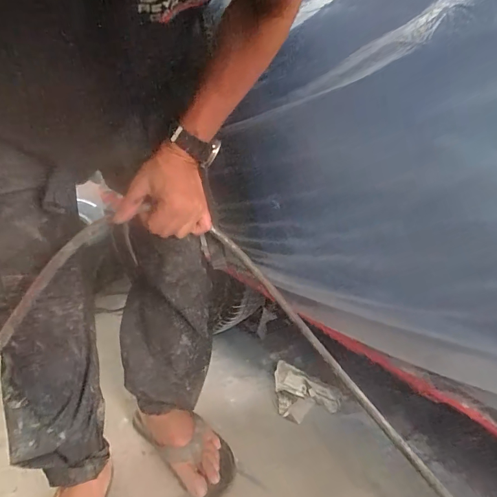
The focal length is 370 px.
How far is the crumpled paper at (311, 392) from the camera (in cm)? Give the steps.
Endpoints: (274, 372), (340, 407)
Physical span ~ 17.8 cm
Span in pixels = sqrt((340 - 274)**2 + (407 - 372)**2) = 75 px
Depth = focal length * physical span / span in pixels = 370 * 17.8 / 75 = 87.8 cm
